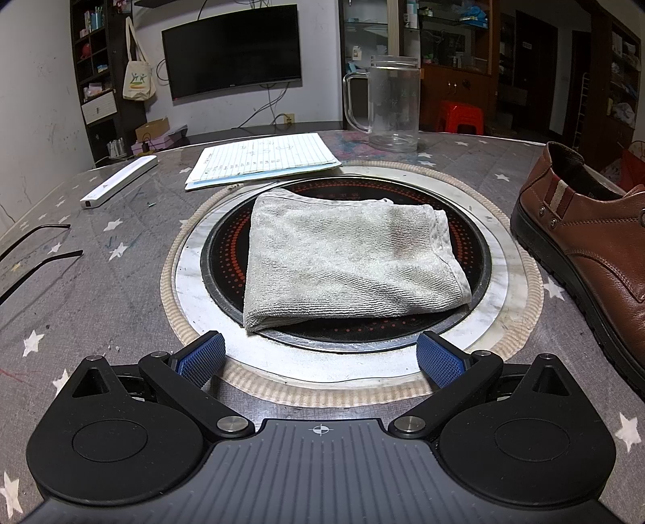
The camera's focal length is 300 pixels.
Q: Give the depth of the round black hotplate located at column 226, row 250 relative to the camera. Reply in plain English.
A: 9.4 inches or so.
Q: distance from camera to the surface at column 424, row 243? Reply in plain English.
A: The depth is 8.2 inches.
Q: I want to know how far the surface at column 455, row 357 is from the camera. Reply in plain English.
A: Maybe 3.9 inches.
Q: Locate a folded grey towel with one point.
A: column 347, row 258
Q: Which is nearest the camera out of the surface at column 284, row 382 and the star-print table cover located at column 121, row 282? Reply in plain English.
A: The surface at column 284, row 382 is nearer the lens.
